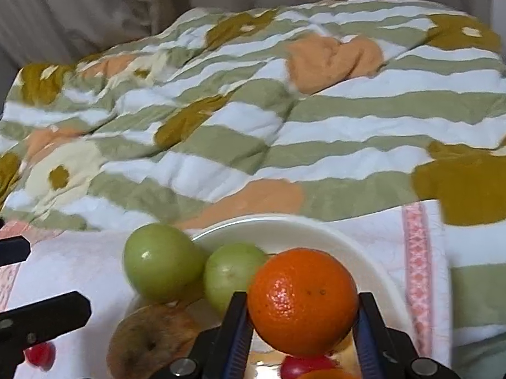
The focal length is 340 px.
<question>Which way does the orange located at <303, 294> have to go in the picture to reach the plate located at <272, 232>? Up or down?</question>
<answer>up</answer>
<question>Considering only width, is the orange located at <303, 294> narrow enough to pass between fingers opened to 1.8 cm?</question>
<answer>no</answer>
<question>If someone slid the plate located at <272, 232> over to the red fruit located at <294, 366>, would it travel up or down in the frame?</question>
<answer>down</answer>
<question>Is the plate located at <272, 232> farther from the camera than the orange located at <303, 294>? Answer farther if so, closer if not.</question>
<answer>farther</answer>
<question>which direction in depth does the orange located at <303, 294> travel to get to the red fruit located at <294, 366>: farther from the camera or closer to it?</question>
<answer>farther</answer>
